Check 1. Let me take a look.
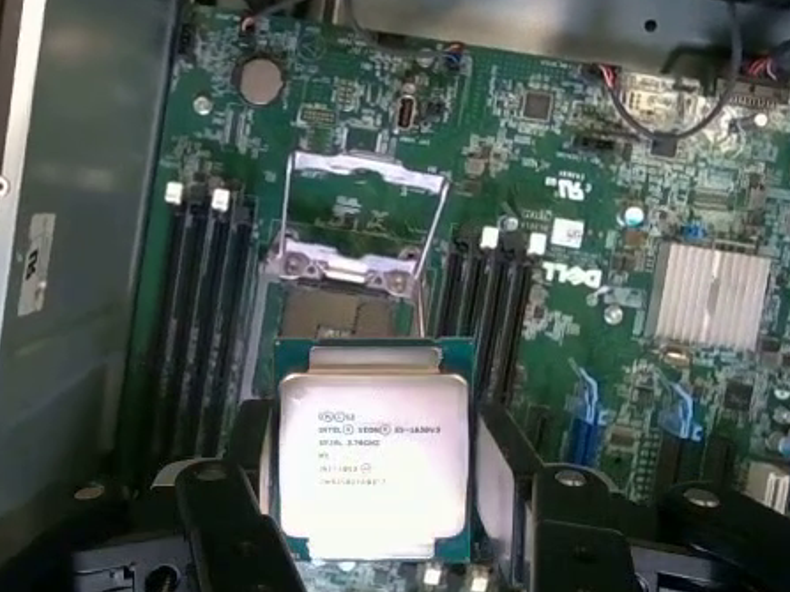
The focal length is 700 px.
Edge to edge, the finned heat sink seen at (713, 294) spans 47 millimetres.
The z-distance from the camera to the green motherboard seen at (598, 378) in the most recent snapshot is 308 millimetres.
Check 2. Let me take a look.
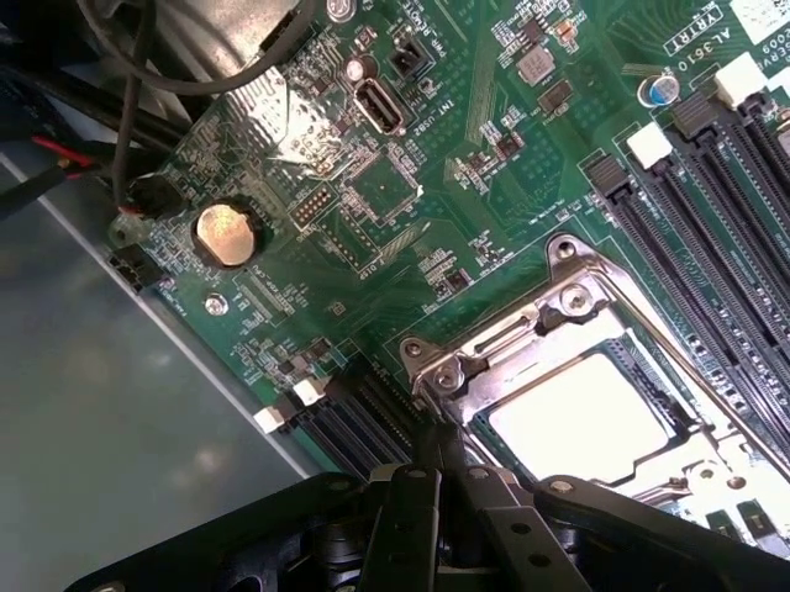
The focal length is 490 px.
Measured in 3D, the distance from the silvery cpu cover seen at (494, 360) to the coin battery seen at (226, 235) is 91 millimetres.
